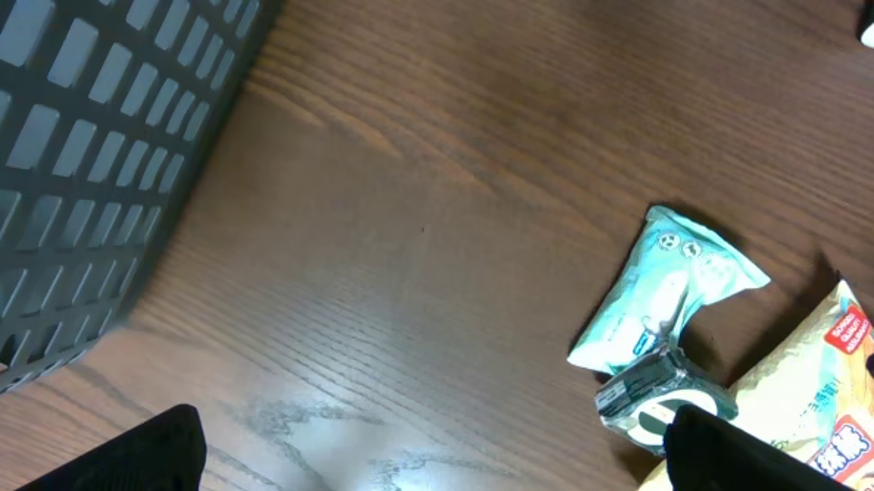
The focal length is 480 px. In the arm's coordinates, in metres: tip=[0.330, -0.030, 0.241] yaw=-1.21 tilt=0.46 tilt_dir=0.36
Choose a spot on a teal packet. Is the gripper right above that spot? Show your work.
Teal packet: pixel (686, 271)
Spot straight below the gripper: (428, 315)
Gap right in the image ≈ 0.168 m
Gap up in the image ≈ 0.034 m
Image right, in the arm's axes = (cos(yaw), sin(yaw)) = (cos(-1.21), sin(-1.21)) = (0.353, -0.936)
Image up, in the arm's axes = (-sin(yaw), cos(yaw)) = (0.936, 0.353)
Move = gap right × image right + gap up × image up = 0.168 × (0.353, -0.936) + 0.034 × (0.936, 0.353) = (0.091, -0.145) m
Target = tip + move = (0.330, -0.030) + (0.091, -0.145) = (0.421, -0.175) m
Length of the move = √(0.091² + (-0.145)²) = 0.171 m
Lined up (within 0.02 m)? 0.171 ≥ 0.02, so no
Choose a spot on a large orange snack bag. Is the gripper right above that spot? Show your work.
Large orange snack bag: pixel (814, 396)
Spot straight below the gripper: (428, 315)
Gap right in the image ≈ 0.237 m
Gap up in the image ≈ -0.042 m
Image right, in the arm's axes = (cos(yaw), sin(yaw)) = (cos(-1.21), sin(-1.21)) = (0.353, -0.936)
Image up, in the arm's axes = (-sin(yaw), cos(yaw)) = (0.936, 0.353)
Move = gap right × image right + gap up × image up = 0.237 × (0.353, -0.936) + (-0.042) × (0.936, 0.353) = (0.044, -0.237) m
Target = tip + move = (0.330, -0.030) + (0.044, -0.237) = (0.374, -0.267) m
Length of the move = √(0.044² + (-0.237)²) = 0.241 m
Lined up (within 0.02 m)? 0.241 ≥ 0.02, so no
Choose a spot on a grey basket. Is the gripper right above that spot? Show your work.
Grey basket: pixel (97, 80)
Spot straight below the gripper: (428, 315)
Gap right in the image ≈ -0.134 m
Gap up in the image ≈ 0.108 m
Image right, in the arm's axes = (cos(yaw), sin(yaw)) = (cos(-1.21), sin(-1.21)) = (0.353, -0.936)
Image up, in the arm's axes = (-sin(yaw), cos(yaw)) = (0.936, 0.353)
Move = gap right × image right + gap up × image up = -0.134 × (0.353, -0.936) + 0.108 × (0.936, 0.353) = (0.054, 0.164) m
Target = tip + move = (0.330, -0.030) + (0.054, 0.164) = (0.384, 0.134) m
Length of the move = √(0.054² + 0.164²) = 0.173 m
Lined up (within 0.02 m)? 0.173 ≥ 0.02, so no
